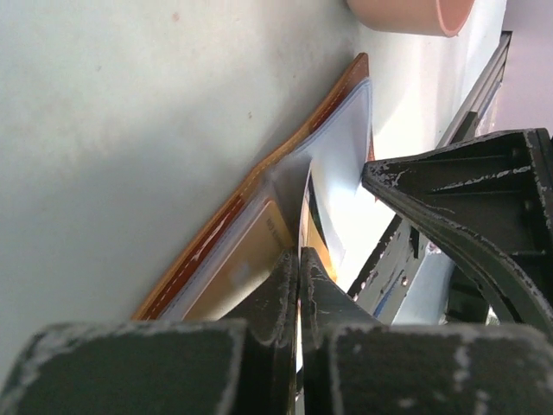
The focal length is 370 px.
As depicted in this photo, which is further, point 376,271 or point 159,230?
point 376,271

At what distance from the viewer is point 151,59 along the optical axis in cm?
9.6

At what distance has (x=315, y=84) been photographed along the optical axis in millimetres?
159

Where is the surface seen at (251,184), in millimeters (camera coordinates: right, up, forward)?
(-9, 8, 137)

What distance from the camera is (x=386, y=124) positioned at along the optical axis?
23.6 centimetres

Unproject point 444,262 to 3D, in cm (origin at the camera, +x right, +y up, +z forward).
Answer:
(26.5, -8.7, 56.6)

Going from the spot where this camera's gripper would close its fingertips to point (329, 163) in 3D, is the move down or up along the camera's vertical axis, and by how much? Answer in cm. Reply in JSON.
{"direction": "up", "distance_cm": 3.8}

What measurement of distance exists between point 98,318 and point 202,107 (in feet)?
0.218

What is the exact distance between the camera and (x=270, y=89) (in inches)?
5.34

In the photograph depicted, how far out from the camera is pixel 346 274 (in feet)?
0.818

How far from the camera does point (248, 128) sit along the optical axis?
132 millimetres

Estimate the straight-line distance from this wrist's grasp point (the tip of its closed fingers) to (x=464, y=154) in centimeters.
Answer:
10.1

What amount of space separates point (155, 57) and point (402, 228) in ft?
0.891

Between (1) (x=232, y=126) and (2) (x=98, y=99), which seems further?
(1) (x=232, y=126)

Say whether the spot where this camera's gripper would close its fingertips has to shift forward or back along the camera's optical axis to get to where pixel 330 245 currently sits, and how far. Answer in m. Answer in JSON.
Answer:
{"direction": "forward", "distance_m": 0.046}

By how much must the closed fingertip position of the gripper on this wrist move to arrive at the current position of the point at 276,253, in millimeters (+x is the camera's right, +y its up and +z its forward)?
(-9, 0, 0)

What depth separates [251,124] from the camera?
0.133 meters

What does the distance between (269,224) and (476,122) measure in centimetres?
42.4

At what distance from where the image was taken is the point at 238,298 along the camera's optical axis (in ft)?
0.450

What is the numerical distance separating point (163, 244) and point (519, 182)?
0.154 meters

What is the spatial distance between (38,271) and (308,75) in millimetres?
116

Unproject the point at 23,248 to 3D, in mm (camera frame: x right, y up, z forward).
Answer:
(-55, -9, 85)

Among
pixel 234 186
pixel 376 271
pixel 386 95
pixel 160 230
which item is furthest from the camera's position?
pixel 376 271

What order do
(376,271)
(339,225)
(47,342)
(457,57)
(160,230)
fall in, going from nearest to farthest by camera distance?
(47,342)
(160,230)
(339,225)
(376,271)
(457,57)

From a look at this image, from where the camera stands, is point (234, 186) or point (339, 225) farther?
point (339, 225)

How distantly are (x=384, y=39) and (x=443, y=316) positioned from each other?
707 millimetres

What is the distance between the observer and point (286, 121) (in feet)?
0.489
